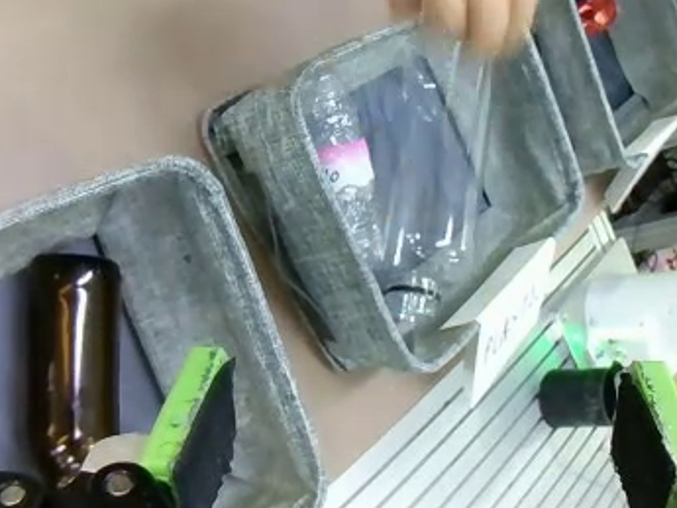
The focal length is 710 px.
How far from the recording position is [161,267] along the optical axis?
16.47 inches

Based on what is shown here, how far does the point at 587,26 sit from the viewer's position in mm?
775

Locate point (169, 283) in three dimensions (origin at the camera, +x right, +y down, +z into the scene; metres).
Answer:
(-0.101, 0.018, 0.421)

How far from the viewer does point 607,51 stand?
856mm

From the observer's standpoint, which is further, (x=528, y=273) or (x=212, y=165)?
(x=528, y=273)

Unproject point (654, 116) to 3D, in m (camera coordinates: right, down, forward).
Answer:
(0.406, -0.173, 0.841)

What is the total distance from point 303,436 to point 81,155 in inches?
8.82

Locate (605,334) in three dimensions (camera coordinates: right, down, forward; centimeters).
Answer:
(37.1, 11.7, 94.6)

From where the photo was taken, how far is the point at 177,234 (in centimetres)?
40.0

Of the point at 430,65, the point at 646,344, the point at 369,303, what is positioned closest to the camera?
the point at 369,303

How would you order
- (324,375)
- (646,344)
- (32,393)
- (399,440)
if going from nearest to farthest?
(32,393) < (324,375) < (399,440) < (646,344)

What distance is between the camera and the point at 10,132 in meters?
0.409

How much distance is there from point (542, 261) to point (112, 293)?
13.74 inches

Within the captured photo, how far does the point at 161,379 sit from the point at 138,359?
19 millimetres

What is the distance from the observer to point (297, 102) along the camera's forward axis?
0.418m

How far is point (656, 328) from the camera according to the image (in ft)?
2.940

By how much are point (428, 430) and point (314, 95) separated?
1.360 ft

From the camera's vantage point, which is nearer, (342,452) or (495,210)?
(342,452)

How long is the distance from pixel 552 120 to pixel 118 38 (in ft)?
1.232

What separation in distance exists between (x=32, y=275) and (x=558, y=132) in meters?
0.451

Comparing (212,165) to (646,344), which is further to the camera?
(646,344)

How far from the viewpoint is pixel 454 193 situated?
632 mm

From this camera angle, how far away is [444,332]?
1.717ft
